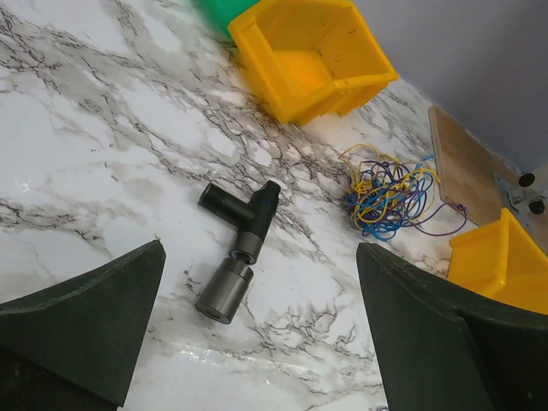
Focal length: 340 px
the yellow bin near <497, 261> left/right of gripper:
right
approach-axis distance from the gripper tips to the yellow bin near <497, 261>:
116 mm
